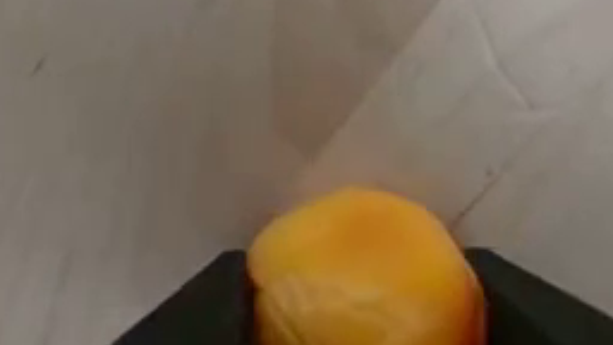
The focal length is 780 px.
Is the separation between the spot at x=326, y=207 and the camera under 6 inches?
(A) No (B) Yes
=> B
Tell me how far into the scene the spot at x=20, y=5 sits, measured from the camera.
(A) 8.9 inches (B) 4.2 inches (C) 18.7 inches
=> B
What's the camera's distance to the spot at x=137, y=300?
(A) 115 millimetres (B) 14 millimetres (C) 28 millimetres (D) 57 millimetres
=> A
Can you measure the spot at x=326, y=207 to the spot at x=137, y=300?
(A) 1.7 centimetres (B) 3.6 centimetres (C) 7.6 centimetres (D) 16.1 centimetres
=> B
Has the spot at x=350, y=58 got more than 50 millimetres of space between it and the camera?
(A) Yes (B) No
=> A
